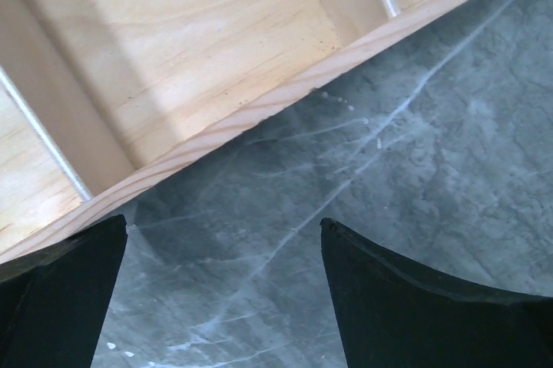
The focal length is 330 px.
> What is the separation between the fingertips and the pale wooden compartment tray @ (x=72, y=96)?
The pale wooden compartment tray sits 8.3 centimeters from the gripper's fingertips.
